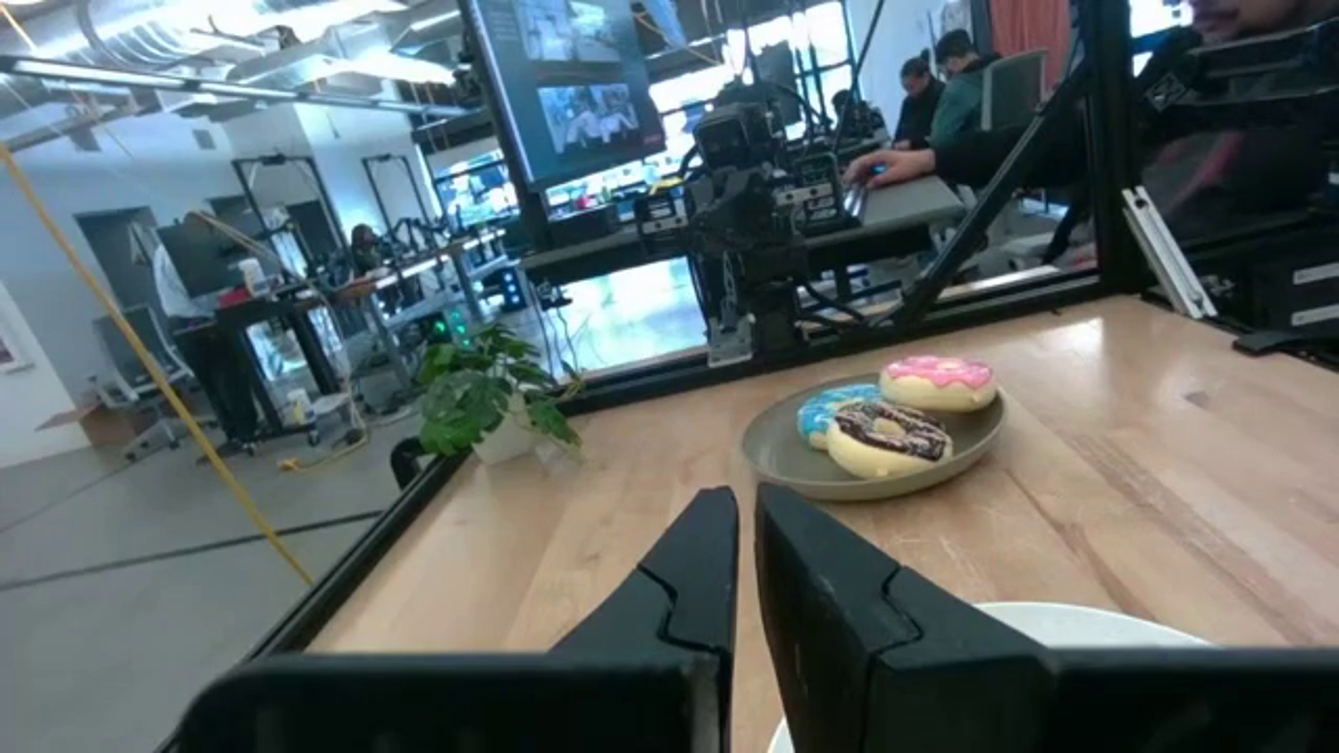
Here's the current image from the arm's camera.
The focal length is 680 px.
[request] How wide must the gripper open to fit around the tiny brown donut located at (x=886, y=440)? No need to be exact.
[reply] Around 3 inches
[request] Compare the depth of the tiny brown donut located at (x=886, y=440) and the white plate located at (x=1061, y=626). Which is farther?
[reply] The tiny brown donut
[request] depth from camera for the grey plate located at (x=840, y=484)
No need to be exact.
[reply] Around 17 inches
